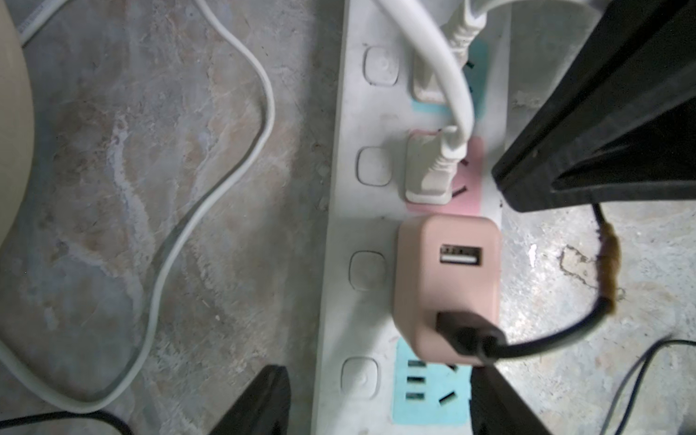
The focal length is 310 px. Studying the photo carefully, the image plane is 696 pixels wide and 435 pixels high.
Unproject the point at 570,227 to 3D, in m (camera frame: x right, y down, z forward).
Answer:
(0.125, 0.005, 0.164)

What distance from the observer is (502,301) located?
0.164 m

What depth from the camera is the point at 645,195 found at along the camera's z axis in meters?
0.098

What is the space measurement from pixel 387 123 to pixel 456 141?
0.044 m

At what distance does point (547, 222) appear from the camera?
16.4 centimetres

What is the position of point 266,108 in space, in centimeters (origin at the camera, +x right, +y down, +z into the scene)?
(-4.1, -5.2, 16.3)

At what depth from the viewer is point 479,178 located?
0.135 m

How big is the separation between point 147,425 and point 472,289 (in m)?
0.167

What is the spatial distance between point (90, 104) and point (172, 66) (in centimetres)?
4.2

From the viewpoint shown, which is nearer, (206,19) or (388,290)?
(388,290)

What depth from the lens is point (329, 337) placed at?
13.4cm

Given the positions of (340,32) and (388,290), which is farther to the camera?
(340,32)

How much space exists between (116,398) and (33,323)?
0.051 m

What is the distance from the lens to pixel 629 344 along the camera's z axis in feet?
0.537

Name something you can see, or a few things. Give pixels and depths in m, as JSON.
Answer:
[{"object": "pink USB adapter", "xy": [450, 287], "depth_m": 0.091}, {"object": "white power strip", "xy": [339, 217], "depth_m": 0.134}]

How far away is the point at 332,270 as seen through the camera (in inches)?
5.29

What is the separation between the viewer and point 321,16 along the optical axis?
163mm
